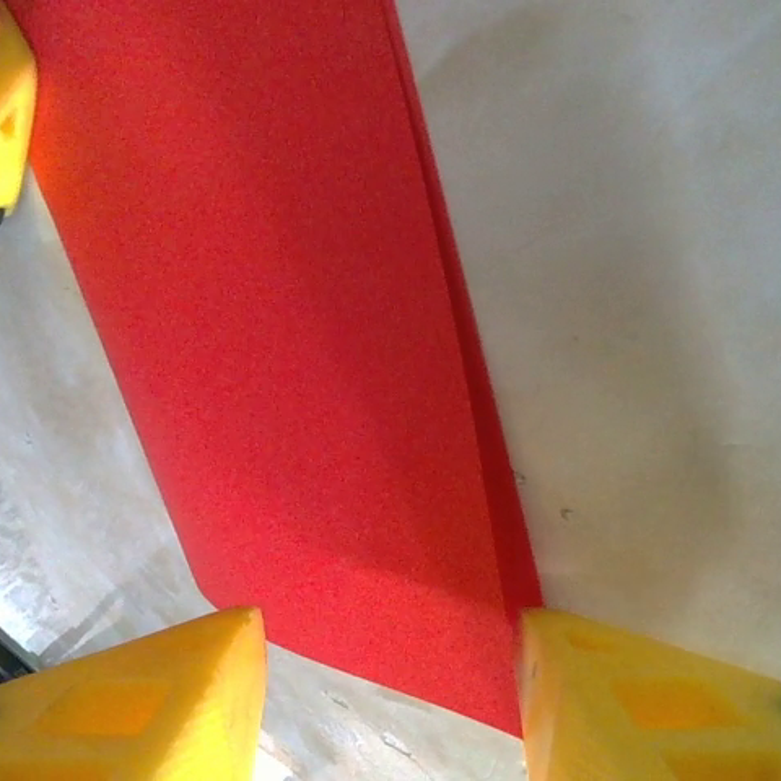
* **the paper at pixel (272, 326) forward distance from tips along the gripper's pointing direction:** 3 cm
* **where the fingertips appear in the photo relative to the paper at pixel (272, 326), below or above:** Below
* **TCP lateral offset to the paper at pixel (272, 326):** Left: 2 cm
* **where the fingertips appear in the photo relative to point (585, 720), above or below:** Above
